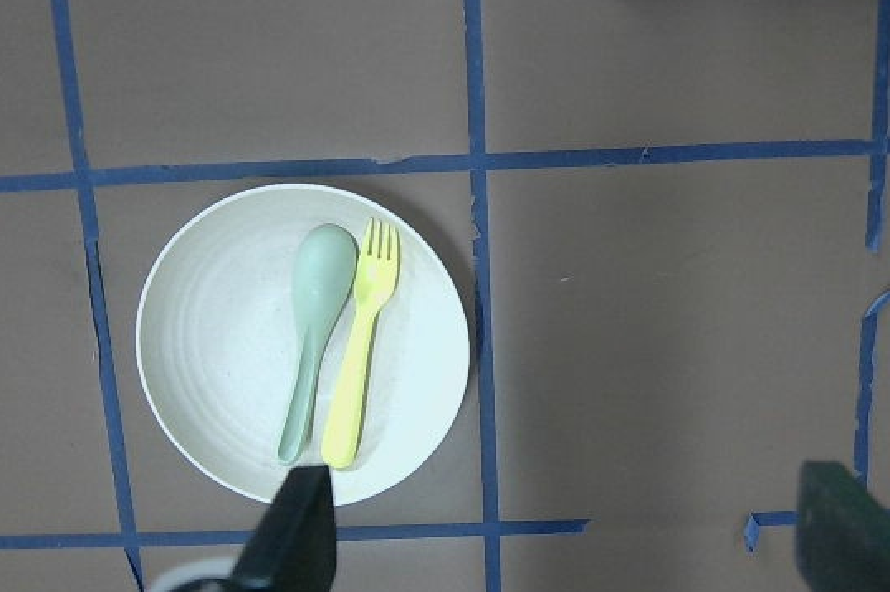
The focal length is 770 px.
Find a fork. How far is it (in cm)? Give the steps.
Pixel: (379, 257)
Edge pixels: (337, 468), (386, 223)
Span in pixels = sqrt((386 - 337)^2 + (468 - 223)^2) = 250 px
Actual span: about 15.6 cm
Depth = focal length * actual span / span in pixels = 770 * 15.6 / 250 = 48.0 cm
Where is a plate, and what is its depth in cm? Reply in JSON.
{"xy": [217, 348], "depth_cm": 48.4}
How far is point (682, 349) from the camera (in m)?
0.482
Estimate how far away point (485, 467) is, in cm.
49.9
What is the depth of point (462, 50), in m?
0.451
